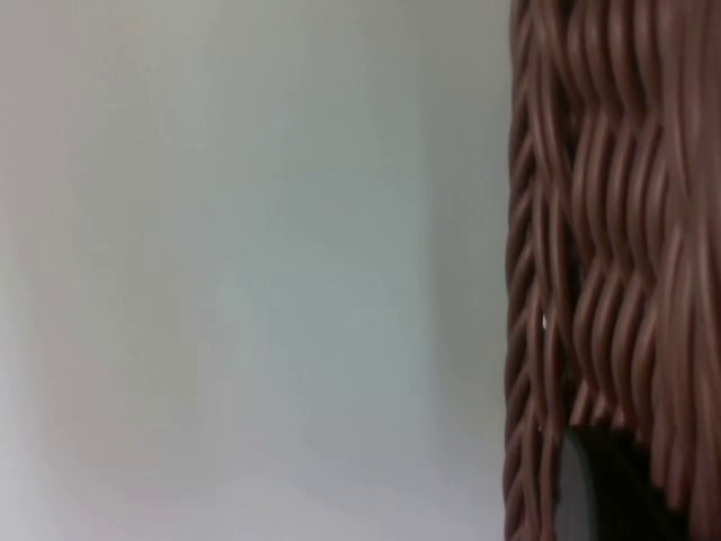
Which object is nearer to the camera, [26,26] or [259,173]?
[26,26]

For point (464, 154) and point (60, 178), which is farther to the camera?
point (464, 154)

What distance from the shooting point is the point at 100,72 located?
225mm

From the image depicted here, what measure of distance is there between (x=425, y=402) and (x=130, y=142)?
16.3 centimetres

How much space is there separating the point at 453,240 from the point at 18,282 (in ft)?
0.555

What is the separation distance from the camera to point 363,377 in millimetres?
289

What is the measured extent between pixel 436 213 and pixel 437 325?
49 mm

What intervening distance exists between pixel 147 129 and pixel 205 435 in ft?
0.371

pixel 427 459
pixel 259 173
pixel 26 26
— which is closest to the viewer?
pixel 26 26

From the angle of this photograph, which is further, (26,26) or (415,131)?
(415,131)

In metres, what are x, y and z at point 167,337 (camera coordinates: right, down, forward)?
(-0.071, 0.020, 0.248)

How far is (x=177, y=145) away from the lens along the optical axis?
24.0 centimetres

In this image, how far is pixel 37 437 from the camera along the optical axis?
0.763 feet

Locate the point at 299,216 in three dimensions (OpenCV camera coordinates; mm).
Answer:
(-25, -25, 264)

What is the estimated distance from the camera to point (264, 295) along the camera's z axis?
0.862 feet

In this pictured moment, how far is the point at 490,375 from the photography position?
322mm

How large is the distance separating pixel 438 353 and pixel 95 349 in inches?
5.61

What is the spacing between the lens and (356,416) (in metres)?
0.290

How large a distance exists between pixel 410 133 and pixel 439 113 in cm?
1.7

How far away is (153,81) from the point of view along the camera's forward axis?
23.3 cm

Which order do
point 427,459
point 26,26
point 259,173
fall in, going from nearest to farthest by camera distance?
point 26,26 → point 259,173 → point 427,459

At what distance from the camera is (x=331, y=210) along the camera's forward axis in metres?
0.270

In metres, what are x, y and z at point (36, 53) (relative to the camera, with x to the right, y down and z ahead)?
(-0.102, -0.071, 0.216)
